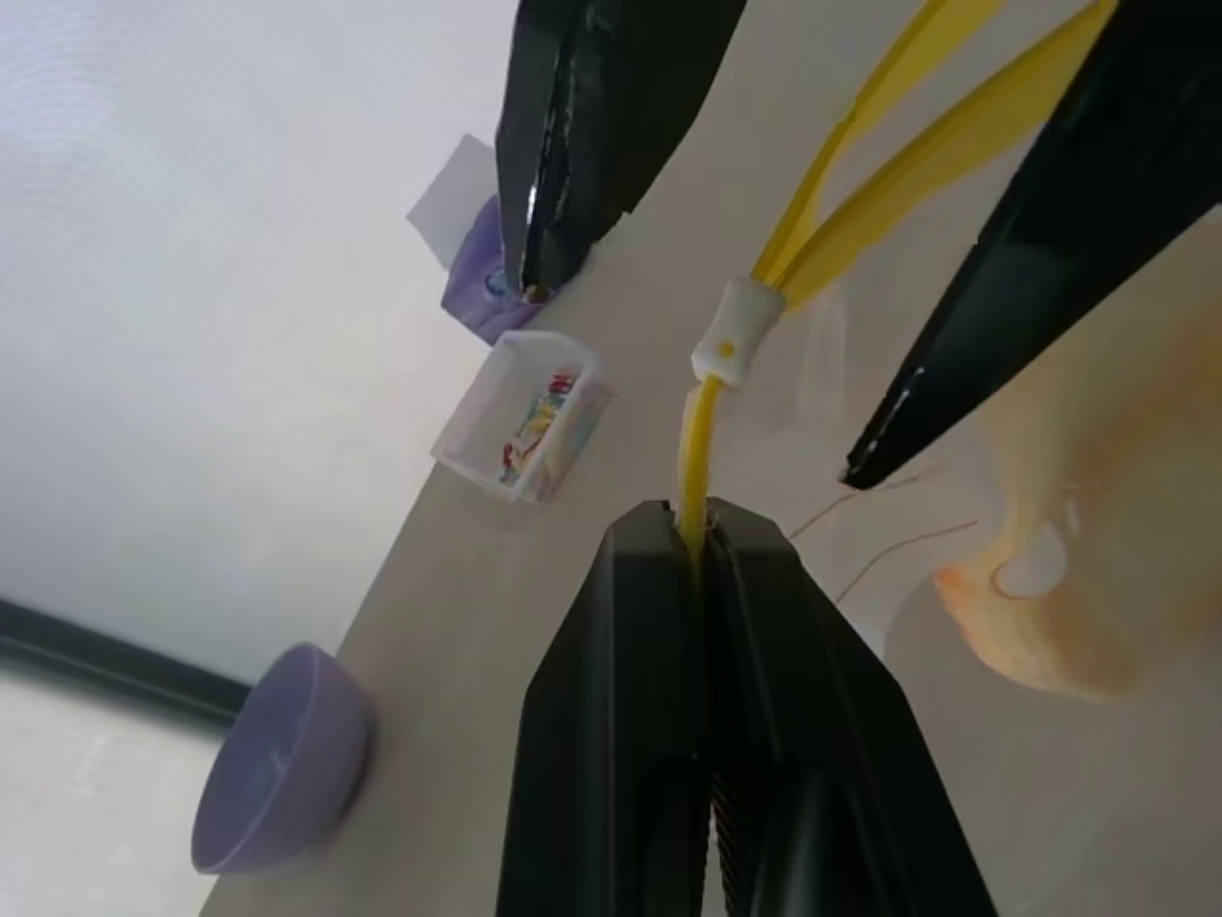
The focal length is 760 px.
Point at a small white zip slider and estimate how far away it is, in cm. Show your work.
Pixel: (749, 310)
Opposite edges: (716, 376), (762, 283)
Apparent span = √((762 − 716)² + (376 − 283)²) = 104 px
Real span ≈ 1.1 cm
Distance from the camera = focal length × real span / apparent span = 760 × 1.1 / 104 = 8.0 cm
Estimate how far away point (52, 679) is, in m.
0.72
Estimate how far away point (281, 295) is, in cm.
77.1
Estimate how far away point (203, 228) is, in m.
0.73
